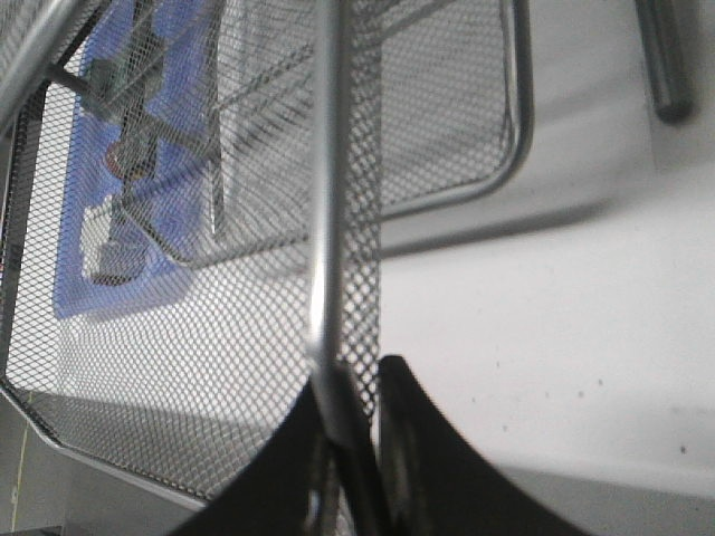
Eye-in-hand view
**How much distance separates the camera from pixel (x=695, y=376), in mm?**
157

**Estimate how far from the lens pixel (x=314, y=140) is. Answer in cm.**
9.4

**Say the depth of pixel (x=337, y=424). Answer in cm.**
8.4

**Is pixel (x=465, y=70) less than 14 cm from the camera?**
No.

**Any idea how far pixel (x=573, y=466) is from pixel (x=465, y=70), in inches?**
6.1

